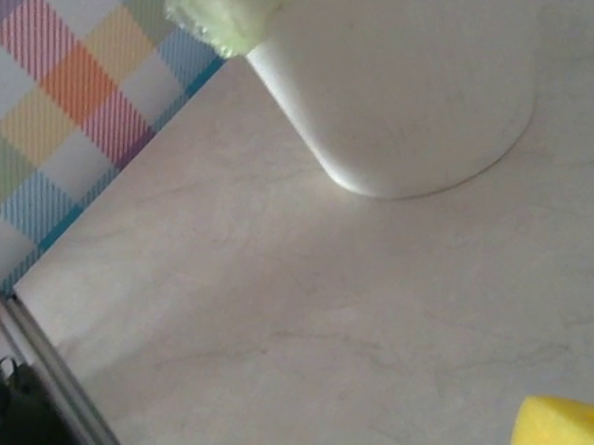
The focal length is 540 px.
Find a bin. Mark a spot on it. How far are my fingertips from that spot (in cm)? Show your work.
Where the fingertips would meet: at (243, 428), depth ≈ 9.3 cm
Bin: at (376, 11), depth ≈ 35.1 cm
Forward = object depth - fingertip depth = 35.1 - 9.3 = 25.8 cm
Right of the fingertips ≈ 9.1 cm
Down from the fingertips ≈ -17.6 cm
Total distance = √(forward² + right² + down²) = √(25.8² + 9.1² + (-17.6)²) = 32.5 cm
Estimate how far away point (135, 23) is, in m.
0.81
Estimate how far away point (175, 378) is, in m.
0.52
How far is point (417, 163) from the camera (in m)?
0.47
